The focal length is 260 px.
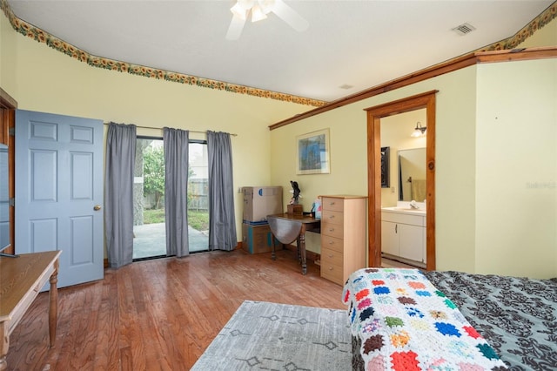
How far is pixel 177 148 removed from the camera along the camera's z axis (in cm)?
398

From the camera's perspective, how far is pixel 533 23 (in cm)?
266

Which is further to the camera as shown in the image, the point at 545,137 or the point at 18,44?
the point at 18,44

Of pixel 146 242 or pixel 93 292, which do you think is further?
pixel 146 242

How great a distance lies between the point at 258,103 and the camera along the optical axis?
188 inches

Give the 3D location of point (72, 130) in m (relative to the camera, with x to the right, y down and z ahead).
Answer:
(-2.40, -0.64, 2.98)

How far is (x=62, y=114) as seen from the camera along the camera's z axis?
3.16 meters

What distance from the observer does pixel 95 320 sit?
7.24ft

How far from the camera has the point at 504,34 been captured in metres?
2.91

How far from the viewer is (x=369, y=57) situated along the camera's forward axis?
11.3 ft

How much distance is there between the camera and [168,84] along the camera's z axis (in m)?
4.00

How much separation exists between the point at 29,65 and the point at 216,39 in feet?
7.07

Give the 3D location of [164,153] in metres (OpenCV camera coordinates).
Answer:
(-1.74, -0.49, 3.90)

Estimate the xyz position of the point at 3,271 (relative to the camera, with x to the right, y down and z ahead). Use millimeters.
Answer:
(-1569, 488, 1453)

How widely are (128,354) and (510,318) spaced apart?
7.34 feet

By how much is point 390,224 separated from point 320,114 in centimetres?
195

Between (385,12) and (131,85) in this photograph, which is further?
(131,85)

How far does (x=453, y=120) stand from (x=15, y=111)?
4333 mm

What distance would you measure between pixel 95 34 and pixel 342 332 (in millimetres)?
4004

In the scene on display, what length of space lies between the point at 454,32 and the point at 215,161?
3603 millimetres

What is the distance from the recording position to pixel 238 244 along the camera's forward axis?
180 inches

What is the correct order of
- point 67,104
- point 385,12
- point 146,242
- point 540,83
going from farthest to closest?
point 146,242, point 67,104, point 385,12, point 540,83

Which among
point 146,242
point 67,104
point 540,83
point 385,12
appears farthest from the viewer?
point 146,242
